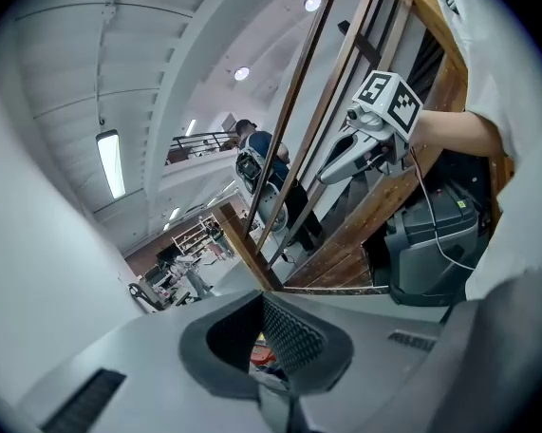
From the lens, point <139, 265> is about 4.41 meters away.
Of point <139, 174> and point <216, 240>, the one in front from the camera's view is point <139, 174>.
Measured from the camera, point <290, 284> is 1.54 meters away.
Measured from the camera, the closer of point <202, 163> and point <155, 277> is point <202, 163>.
